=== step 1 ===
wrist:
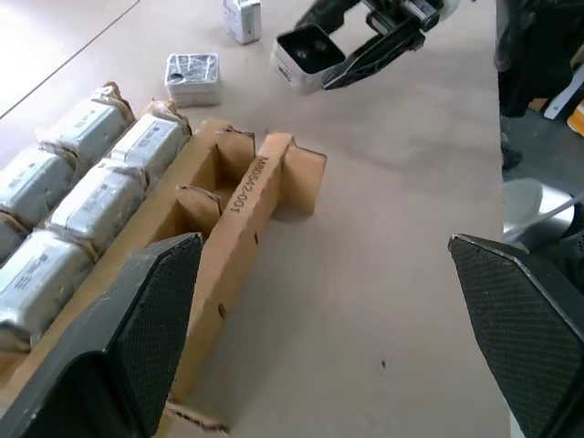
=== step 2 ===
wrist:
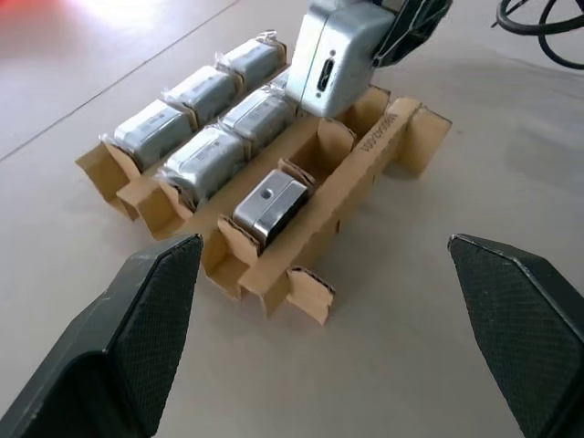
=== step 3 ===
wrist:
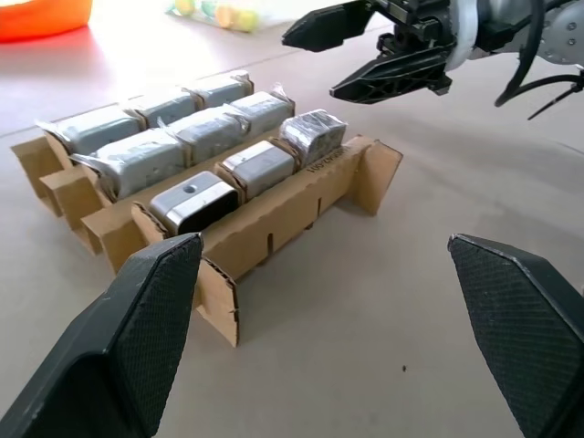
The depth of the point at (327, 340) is 0.169 metres.
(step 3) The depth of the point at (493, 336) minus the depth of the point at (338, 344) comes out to -0.088 metres.
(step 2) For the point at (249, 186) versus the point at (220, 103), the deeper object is the point at (220, 103).
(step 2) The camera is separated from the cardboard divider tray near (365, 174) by 0.214 metres.
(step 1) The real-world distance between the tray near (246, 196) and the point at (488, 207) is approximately 0.165 metres.
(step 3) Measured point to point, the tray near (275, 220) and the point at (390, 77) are 0.141 metres apart.
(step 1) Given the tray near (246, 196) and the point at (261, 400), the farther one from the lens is the tray near (246, 196).
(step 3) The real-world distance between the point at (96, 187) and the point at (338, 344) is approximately 0.144 metres.
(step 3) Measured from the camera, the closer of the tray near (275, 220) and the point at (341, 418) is the point at (341, 418).
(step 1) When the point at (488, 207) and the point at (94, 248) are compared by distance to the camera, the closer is the point at (94, 248).
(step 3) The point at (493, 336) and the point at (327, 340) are 0.098 metres apart.
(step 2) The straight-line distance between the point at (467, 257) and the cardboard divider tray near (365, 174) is 0.127 metres.
